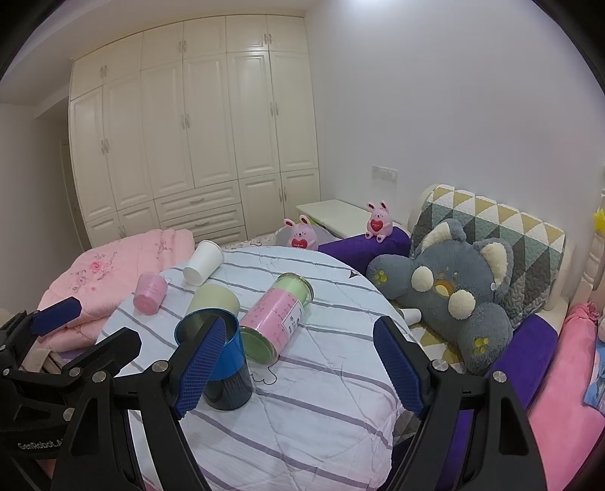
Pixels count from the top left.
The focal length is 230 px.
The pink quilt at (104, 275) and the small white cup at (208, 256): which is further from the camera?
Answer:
the pink quilt
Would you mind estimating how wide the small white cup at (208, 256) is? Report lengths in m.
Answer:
approximately 0.057 m
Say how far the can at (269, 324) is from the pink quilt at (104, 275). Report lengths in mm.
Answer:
approximately 1119 mm
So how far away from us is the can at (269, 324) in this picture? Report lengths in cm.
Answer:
approximately 27.4 cm
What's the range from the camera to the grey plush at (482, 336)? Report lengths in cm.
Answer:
approximately 46.2 cm
